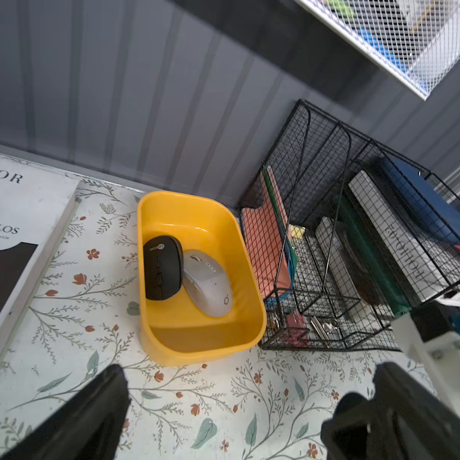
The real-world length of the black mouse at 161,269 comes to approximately 8.7 centimetres.
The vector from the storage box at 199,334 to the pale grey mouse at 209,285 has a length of 6.4 centimetres.
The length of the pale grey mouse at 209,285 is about 10.6 centimetres.
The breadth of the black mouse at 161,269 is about 5.3 centimetres.
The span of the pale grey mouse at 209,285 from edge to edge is 6.2 centimetres.
